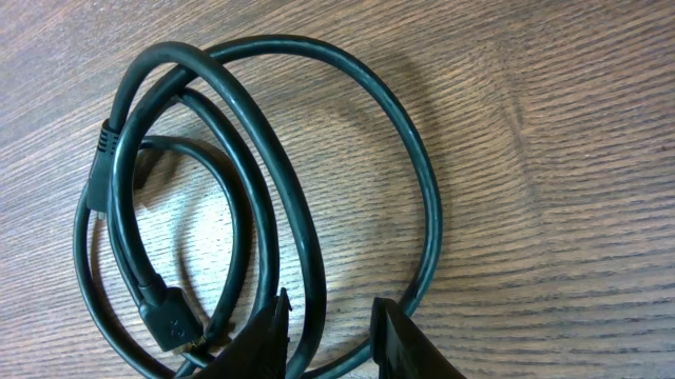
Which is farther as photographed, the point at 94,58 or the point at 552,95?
the point at 94,58

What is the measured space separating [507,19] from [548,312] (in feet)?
0.301

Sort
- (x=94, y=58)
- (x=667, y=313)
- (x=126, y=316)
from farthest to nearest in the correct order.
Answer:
(x=94, y=58) → (x=126, y=316) → (x=667, y=313)

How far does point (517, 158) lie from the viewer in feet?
0.346

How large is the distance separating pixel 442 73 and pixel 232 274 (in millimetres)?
107

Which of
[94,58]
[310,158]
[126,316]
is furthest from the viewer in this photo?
[94,58]

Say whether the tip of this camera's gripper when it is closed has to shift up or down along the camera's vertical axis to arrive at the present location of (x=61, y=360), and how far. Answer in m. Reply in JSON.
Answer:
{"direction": "down", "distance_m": 0.053}

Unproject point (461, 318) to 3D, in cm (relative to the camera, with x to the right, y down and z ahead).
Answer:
(4.0, 4.1, 10.8)

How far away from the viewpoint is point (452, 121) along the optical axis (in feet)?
0.371

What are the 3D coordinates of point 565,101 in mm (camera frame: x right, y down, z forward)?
(70, -26, 102)

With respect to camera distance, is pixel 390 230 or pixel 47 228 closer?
pixel 390 230

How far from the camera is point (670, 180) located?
92 millimetres

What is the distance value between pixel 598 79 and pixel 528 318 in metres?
0.073

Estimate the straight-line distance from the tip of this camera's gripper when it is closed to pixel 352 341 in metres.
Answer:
0.032

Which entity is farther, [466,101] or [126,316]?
[126,316]

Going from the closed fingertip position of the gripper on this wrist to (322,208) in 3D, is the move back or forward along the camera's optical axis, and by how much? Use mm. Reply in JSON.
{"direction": "forward", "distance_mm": 33}

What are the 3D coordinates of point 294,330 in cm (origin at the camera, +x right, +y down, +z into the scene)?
(-1.5, 5.3, 12.8)

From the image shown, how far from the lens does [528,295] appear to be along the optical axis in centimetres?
10.2

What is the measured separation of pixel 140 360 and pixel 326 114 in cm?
13.7

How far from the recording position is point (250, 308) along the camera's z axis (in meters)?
0.136

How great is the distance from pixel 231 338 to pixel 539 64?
0.148 metres

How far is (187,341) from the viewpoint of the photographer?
0.418ft

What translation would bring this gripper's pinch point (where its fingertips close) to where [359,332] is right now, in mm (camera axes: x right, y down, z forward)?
(9, 15, 24)

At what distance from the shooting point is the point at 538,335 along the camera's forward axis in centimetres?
10.0

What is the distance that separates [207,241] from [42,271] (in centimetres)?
11.3

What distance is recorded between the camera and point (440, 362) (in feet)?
0.197

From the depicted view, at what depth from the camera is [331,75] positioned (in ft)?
0.427
